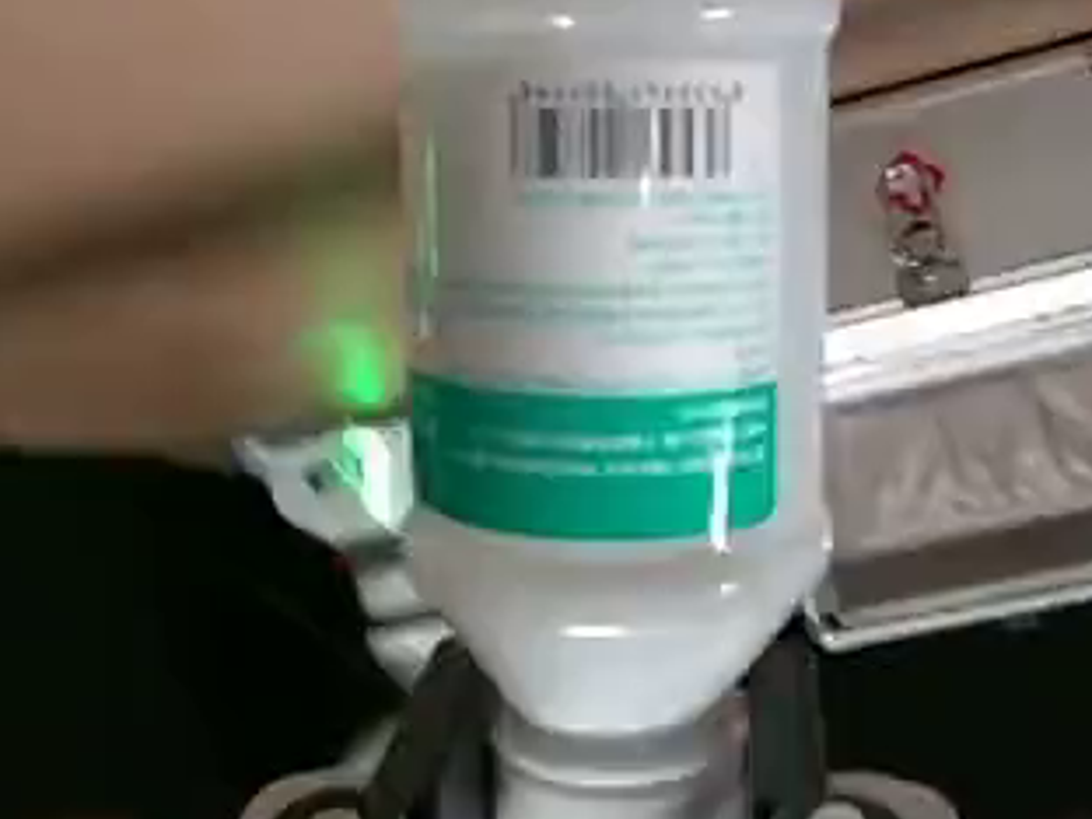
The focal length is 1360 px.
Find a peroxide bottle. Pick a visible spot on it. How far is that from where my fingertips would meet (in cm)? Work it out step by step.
Where the fingertips would meet: pixel (627, 708), depth ≈ 15.6 cm
Peroxide bottle: pixel (610, 106), depth ≈ 12.3 cm
Ahead = object depth - fingertip depth = 12.3 - 15.6 = -3.3 cm
Right of the fingertips ≈ 0.0 cm
Down from the fingertips ≈ -6.5 cm
Total distance = √(ahead² + right² + down²) = √((-3.3)² + 0.0² + (-6.5)²) = 7.3 cm
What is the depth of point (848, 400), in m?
0.87
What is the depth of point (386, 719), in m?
1.29
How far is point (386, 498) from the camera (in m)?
1.33
